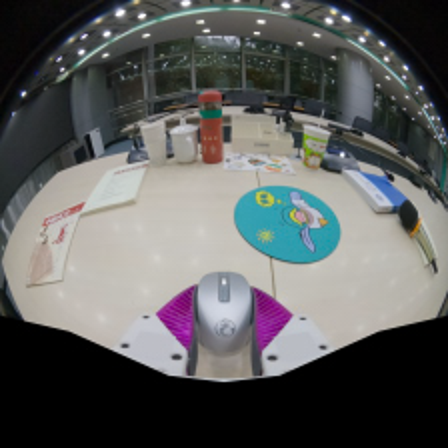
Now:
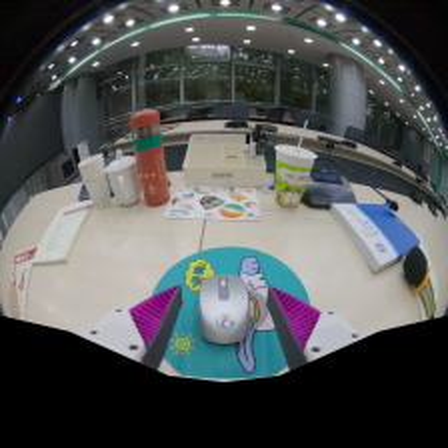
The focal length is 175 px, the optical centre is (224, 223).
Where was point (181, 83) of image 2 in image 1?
[192, 71]
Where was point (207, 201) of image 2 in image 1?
[253, 161]
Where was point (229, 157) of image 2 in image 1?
[265, 132]
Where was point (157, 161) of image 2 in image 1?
[218, 128]
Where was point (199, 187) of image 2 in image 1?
[243, 152]
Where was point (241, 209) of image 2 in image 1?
[279, 167]
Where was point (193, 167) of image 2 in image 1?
[239, 137]
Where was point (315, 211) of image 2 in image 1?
[330, 173]
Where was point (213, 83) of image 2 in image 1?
[221, 71]
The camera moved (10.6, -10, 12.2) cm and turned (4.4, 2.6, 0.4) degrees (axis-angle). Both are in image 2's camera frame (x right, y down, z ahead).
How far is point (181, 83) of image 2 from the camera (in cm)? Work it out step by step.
In image 1: (192, 71)
Lens distortion: too large to triangulate
Estimated depth ~ 345.8 cm
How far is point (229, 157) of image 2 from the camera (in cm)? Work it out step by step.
In image 1: (265, 132)
Lens distortion: too large to triangulate
Estimated depth ~ 46.6 cm
